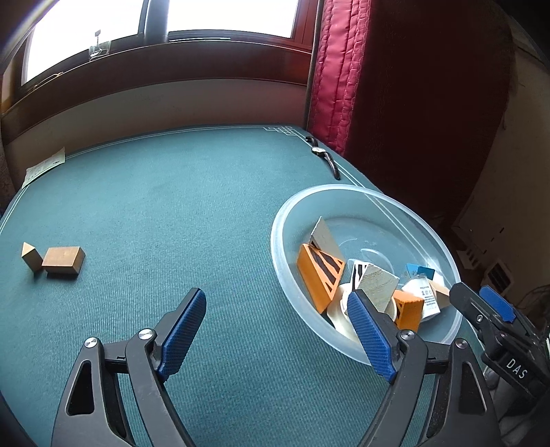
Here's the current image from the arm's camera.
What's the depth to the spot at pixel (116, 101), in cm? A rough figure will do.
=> It's 35 cm away.
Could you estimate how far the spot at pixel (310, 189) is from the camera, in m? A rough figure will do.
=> That's 0.24 m.
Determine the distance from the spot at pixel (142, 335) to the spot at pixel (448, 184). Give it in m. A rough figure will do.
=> Best guess: 1.18 m.
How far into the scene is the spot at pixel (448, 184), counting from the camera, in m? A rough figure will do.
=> About 0.76 m from the camera.
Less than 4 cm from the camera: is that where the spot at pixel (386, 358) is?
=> No
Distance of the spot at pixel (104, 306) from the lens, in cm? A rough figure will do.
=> 13 cm, roughly.
